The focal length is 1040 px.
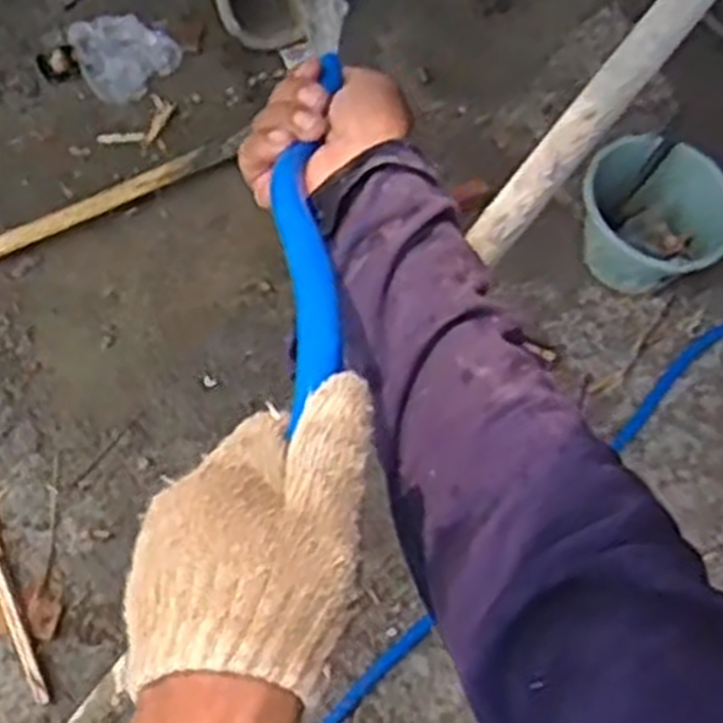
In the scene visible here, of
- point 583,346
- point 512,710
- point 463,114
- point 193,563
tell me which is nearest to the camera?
point 193,563

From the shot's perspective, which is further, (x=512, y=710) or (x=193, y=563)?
(x=512, y=710)

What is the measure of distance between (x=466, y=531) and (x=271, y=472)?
0.322 ft

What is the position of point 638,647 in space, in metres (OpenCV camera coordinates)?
(0.097, 0.100, 0.370)

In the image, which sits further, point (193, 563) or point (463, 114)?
point (463, 114)

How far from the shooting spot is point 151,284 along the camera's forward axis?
165.5 cm

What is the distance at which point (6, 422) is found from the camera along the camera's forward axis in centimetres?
154.0

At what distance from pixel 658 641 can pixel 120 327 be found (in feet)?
4.442

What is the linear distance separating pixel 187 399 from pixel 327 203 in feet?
3.680

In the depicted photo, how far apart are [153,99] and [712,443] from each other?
3.651 feet

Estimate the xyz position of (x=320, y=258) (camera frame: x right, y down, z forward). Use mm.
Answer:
(-18, -43, 433)

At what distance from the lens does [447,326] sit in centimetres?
46.1

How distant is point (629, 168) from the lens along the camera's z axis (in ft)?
5.589

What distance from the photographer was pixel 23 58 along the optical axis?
1834mm

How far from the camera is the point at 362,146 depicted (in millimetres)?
514

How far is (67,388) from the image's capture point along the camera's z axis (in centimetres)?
158.1

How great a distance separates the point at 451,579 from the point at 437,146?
5.052 ft

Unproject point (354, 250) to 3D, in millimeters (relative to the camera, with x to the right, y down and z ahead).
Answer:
(-4, -53, 499)

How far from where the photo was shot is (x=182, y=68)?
6.117 feet

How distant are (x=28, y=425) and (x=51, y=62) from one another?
698 mm

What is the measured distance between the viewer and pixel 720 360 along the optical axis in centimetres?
174.1

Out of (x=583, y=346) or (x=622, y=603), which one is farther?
(x=583, y=346)

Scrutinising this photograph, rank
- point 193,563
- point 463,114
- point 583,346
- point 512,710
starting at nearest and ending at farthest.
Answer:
point 193,563
point 512,710
point 583,346
point 463,114
